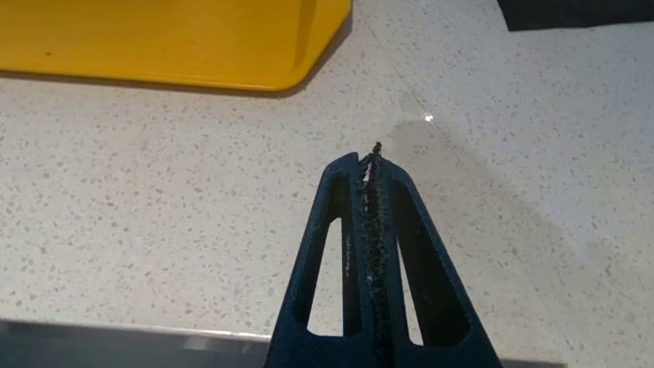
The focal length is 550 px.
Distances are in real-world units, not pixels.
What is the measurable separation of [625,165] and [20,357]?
3.745 feet

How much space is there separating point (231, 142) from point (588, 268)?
252 mm

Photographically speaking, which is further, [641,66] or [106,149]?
[641,66]

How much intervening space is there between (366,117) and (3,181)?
251 mm

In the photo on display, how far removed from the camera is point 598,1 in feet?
1.587

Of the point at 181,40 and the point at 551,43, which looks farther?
the point at 551,43

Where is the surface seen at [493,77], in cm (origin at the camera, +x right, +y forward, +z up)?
(12.8, 43.1, 8.2)

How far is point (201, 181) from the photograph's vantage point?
36.6cm

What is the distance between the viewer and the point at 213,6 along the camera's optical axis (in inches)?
17.44

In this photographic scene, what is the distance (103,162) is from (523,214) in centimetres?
28.6

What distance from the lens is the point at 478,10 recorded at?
46.6 cm

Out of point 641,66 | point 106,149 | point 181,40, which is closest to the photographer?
point 106,149

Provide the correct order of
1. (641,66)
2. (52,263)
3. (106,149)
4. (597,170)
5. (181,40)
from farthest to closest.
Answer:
(641,66) > (181,40) > (597,170) > (106,149) > (52,263)

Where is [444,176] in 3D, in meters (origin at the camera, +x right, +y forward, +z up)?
(0.080, 0.384, 0.005)

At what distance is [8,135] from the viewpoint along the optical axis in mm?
371

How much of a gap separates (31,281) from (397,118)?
267 millimetres

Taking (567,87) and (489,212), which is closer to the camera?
(489,212)

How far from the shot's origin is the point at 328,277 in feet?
1.076

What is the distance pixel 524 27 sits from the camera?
0.461 metres

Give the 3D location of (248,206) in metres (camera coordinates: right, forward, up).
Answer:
(-0.053, 0.360, -0.015)

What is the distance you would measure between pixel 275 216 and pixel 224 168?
0.051 metres

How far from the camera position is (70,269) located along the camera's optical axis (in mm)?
328

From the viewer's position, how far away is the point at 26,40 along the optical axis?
411mm
